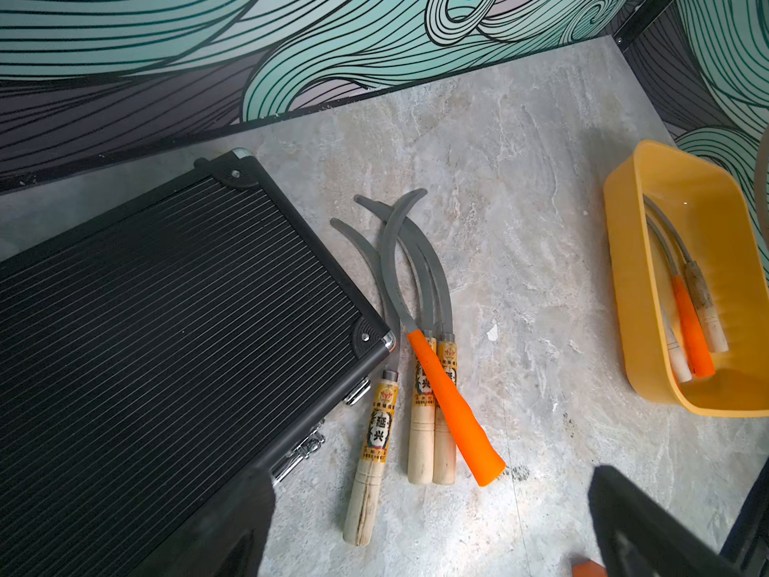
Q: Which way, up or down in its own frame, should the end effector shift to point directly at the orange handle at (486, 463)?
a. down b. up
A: a. down
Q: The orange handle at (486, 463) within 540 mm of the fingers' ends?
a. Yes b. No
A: a. Yes
